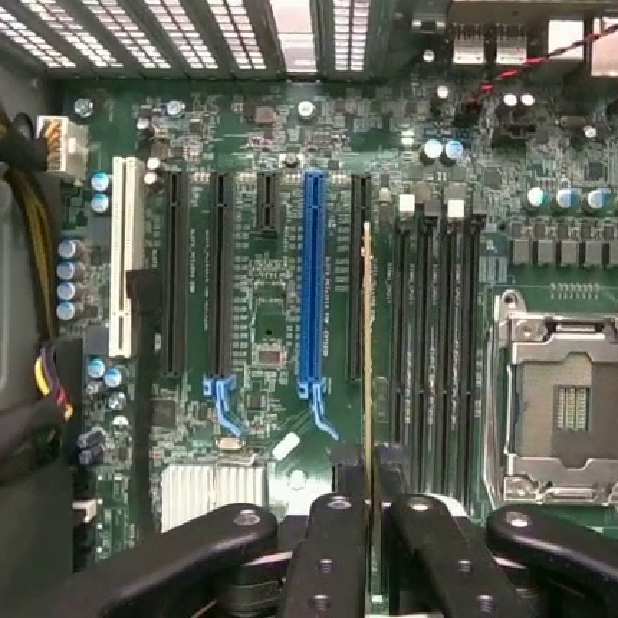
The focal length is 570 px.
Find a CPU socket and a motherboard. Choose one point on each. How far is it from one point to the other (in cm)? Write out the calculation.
CPU socket: at (577, 374), depth ≈ 24.9 cm
Motherboard: at (528, 223), depth ≈ 25.1 cm
Offset in the image plane ≈ 7.0 cm
Depth offset = 25.1 - 24.9 = 0.2 cm
Total distance = √(offset in the image plane² + depth offset²) = √(7.0² + 0.2²) = 7.0 cm
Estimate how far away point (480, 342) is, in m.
0.25
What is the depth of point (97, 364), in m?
0.25
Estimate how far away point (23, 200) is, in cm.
23.3
